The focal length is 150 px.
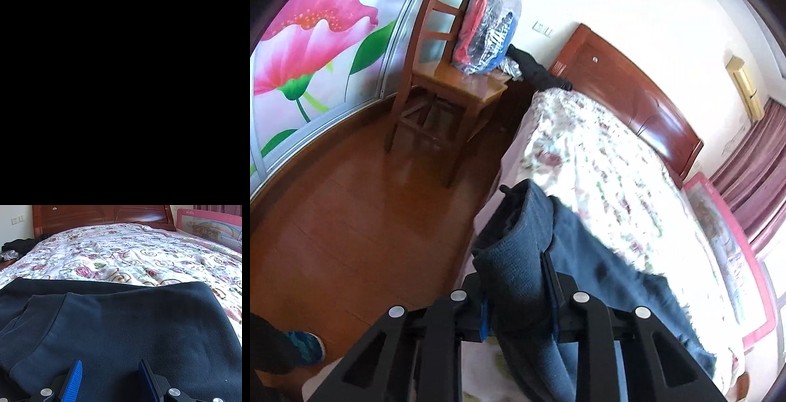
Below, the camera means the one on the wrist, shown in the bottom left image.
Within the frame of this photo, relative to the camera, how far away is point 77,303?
17.8 cm

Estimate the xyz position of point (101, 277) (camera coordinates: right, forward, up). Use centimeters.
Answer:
(-4.1, 32.0, 5.5)

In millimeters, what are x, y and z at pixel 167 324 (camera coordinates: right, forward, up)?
(47, 150, -21)

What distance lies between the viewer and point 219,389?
8.6 centimetres

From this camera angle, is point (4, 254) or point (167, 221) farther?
point (167, 221)

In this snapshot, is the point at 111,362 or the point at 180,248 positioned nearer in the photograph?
the point at 111,362

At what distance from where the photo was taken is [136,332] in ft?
0.483

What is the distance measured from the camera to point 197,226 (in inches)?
59.74

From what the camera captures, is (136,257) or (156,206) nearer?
(136,257)

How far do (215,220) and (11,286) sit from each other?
1777 mm

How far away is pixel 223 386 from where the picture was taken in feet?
0.287

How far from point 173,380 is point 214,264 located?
0.495 meters

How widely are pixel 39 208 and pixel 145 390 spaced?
201.3cm

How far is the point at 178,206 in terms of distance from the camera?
1941 mm

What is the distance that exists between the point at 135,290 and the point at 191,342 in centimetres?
9.8

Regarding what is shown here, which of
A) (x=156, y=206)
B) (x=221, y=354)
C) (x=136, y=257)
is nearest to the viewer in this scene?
(x=221, y=354)

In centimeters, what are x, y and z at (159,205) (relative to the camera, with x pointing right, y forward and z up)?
(55.1, 180.7, 139.9)

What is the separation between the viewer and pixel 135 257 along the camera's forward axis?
0.470 m

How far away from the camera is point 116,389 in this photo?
0.322 feet

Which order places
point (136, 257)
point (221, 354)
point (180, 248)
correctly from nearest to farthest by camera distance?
point (221, 354), point (136, 257), point (180, 248)

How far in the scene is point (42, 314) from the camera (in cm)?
16.0

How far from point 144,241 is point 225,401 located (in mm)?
856
